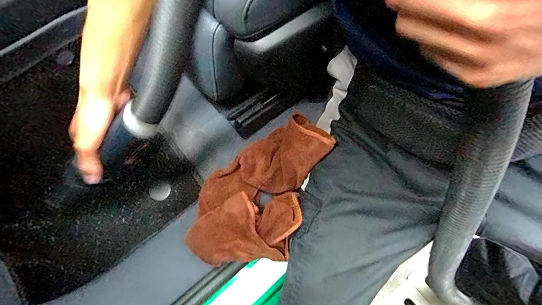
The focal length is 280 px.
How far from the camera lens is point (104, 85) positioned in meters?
0.35

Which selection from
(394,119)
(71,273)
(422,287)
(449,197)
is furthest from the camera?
(422,287)

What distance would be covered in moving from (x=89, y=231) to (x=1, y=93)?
1.322ft

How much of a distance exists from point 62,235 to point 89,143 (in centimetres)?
24.9

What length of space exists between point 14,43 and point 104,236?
0.47 m

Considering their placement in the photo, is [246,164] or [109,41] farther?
[246,164]

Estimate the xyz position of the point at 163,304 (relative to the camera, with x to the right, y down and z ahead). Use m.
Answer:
(-0.150, 0.211, 0.390)

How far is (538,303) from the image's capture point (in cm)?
48.8

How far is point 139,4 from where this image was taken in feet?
1.05

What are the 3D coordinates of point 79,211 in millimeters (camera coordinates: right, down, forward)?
(-350, 107, 513)

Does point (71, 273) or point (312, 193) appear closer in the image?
point (312, 193)

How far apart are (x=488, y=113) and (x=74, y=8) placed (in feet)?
2.66

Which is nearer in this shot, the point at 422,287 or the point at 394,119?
the point at 394,119

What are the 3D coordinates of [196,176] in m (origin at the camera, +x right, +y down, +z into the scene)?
(-0.139, 0.044, 0.528)

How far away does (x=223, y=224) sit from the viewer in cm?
38.2

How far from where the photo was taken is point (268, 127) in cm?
54.2

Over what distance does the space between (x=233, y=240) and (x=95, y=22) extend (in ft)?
1.02

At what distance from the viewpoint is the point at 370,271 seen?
0.38 metres

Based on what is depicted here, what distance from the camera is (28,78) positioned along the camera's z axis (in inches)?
25.39

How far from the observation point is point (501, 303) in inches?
22.61

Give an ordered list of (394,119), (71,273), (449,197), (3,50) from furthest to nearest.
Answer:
1. (3,50)
2. (71,273)
3. (394,119)
4. (449,197)

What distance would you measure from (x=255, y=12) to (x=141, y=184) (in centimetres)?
37.9

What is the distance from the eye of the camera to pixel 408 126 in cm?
33.8
